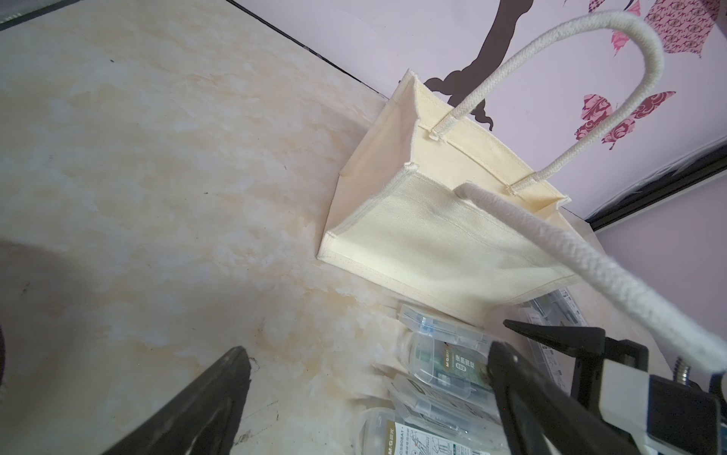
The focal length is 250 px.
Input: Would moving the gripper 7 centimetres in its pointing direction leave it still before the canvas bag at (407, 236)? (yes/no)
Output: yes
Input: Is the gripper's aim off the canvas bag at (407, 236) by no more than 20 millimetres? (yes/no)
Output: no
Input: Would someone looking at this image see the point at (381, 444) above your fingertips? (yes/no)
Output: no
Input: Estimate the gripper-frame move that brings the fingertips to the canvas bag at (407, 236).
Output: right: 3.7 centimetres / down: 2.7 centimetres / forward: 13.3 centimetres
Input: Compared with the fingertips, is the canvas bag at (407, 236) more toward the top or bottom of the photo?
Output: top
